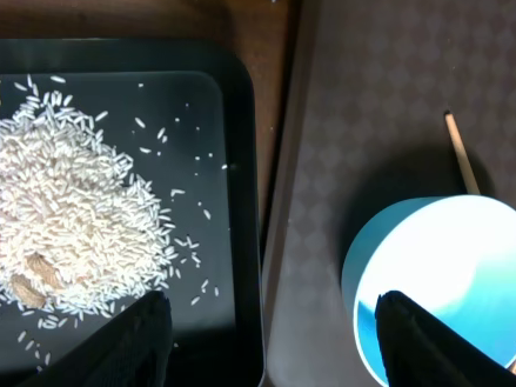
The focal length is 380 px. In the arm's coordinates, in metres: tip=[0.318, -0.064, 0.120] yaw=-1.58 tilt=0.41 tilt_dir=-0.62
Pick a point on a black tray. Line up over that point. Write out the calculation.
Black tray: pixel (189, 73)
Spot straight below the gripper: (217, 207)
Offset right in the picture ~ -0.014 m
Offset up in the picture ~ 0.074 m
Picture right, in the arm's axes = (cos(yaw), sin(yaw)) = (cos(-1.58), sin(-1.58)) = (-0.009, -1.000)
Picture up, in the arm's axes = (-sin(yaw), cos(yaw)) = (1.000, -0.009)
Move = offset right * picture right + offset up * picture up = -0.014 * (-0.009, -1.000) + 0.074 * (1.000, -0.009) = (0.074, 0.013) m
Goal = tip + move = (0.318, -0.064) + (0.074, 0.013) = (0.392, -0.051) m
Distance to move = sqrt(0.074**2 + 0.013**2) = 0.075 m
Lined up to begin with (within 0.02 m)? 0.075 >= 0.02, so no
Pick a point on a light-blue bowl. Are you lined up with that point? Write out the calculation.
Light-blue bowl: pixel (448, 249)
Spot straight below the gripper: (217, 207)
Offset right in the picture ~ 0.150 m
Offset up in the picture ~ -0.033 m
Picture right, in the arm's axes = (cos(yaw), sin(yaw)) = (cos(-1.58), sin(-1.58)) = (-0.009, -1.000)
Picture up, in the arm's axes = (-sin(yaw), cos(yaw)) = (1.000, -0.009)
Move = offset right * picture right + offset up * picture up = 0.150 * (-0.009, -1.000) + (-0.033) * (1.000, -0.009) = (-0.034, -0.150) m
Goal = tip + move = (0.318, -0.064) + (-0.034, -0.150) = (0.284, -0.214) m
Distance to move = sqrt((-0.034)**2 + (-0.150)**2) = 0.154 m
Lined up (within 0.02 m)? 0.154 >= 0.02, so no
